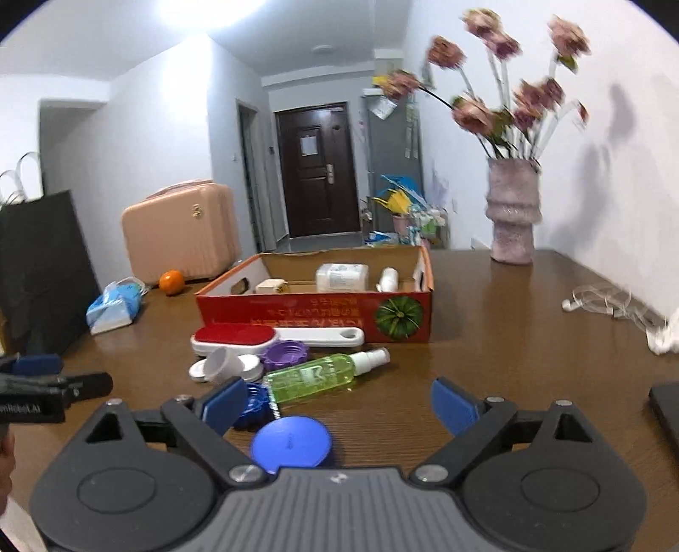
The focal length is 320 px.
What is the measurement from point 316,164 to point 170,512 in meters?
5.156

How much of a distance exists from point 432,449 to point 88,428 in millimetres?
240

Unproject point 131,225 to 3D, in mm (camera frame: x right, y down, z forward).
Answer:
(-554, -214, 685)

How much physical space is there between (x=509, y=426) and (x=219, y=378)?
0.308 meters

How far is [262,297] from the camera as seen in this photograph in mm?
406

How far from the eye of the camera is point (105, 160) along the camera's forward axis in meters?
2.578

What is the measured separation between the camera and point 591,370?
27.9 centimetres

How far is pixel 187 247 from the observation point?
707 mm

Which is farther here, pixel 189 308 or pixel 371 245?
pixel 371 245

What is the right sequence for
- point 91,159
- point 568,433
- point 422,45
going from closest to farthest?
point 568,433, point 422,45, point 91,159

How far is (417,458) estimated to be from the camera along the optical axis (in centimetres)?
22.8

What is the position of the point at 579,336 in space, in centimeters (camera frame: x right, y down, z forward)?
(32.9, 4.1, 34.3)

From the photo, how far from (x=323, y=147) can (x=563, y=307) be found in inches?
191.33

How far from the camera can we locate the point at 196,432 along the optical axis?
0.230 feet

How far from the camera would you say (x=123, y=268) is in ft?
10.120

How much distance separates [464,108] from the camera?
440 millimetres

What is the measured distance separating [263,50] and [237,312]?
4045mm

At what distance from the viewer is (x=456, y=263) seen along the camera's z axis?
67.3cm

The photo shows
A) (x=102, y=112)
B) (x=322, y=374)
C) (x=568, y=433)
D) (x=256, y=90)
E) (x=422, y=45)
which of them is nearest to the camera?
(x=568, y=433)

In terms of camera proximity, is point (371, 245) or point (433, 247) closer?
point (433, 247)

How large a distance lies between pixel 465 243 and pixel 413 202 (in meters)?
1.054

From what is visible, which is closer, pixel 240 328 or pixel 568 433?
pixel 568 433

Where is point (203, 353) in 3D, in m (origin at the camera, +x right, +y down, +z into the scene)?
(-0.185, 0.064, 0.394)
